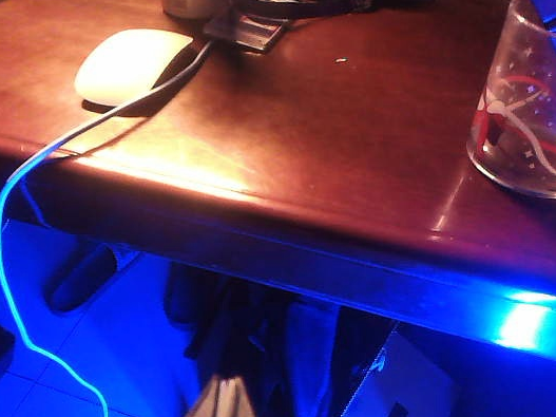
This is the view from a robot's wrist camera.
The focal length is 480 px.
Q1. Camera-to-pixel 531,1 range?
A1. Somewhere near 8.7 in.

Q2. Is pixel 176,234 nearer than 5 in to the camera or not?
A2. no

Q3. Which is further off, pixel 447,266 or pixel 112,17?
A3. That would be pixel 112,17.

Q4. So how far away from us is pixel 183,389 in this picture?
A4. Roughly 38.0 in from the viewpoint.

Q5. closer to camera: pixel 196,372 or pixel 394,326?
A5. Pixel 394,326 is closer to the camera.

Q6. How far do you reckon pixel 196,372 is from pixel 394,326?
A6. Looks like 17.3 in.

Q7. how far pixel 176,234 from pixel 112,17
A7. Somewhere around 10.1 in.

